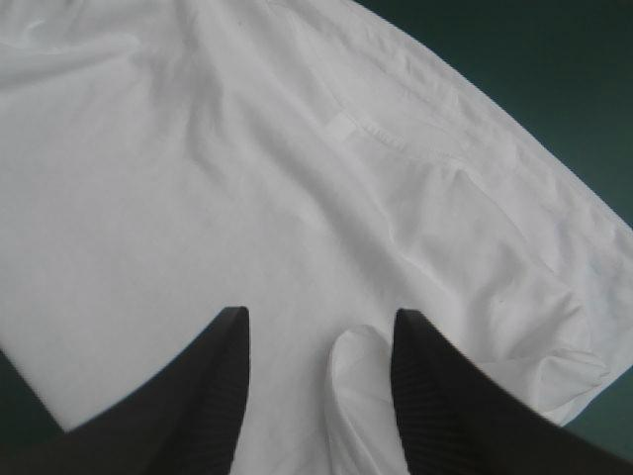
Query: Is the gap between the fingertips and the cloth at (280, 158) smaller than 0.3 meters? True or false?
Result: True.
